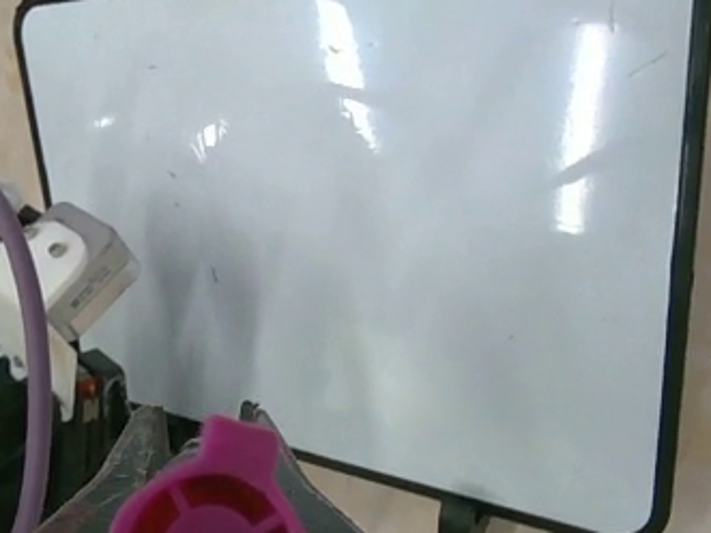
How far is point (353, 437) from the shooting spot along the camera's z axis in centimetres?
35.3

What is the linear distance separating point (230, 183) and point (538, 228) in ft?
0.402

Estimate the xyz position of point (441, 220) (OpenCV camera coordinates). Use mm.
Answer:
(29, -16, 304)

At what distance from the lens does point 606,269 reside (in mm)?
281

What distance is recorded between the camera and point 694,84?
0.255 metres

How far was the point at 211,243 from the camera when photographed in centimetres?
35.8

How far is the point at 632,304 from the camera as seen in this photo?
0.919 ft

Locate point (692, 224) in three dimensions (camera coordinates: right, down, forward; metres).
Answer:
(0.098, -0.012, 0.266)

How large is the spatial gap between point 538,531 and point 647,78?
187 millimetres

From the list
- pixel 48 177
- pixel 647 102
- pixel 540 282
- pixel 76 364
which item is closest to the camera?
pixel 647 102

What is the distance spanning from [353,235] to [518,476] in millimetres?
108

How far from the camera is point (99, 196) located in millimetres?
383

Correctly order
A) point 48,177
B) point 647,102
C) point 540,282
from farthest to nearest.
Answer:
point 48,177, point 540,282, point 647,102

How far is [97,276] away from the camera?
306 mm

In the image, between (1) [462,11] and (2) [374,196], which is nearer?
(1) [462,11]

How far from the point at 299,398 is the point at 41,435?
11.9 cm

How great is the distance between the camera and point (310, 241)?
0.334 metres

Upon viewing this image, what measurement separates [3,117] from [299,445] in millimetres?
381

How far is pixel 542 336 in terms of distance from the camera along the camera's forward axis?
29.8cm

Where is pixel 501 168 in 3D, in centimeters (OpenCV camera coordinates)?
(4.7, -3.2, 28.9)

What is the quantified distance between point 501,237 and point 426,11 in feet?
0.257

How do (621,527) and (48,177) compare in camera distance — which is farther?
(48,177)

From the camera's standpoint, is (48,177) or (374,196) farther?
(48,177)
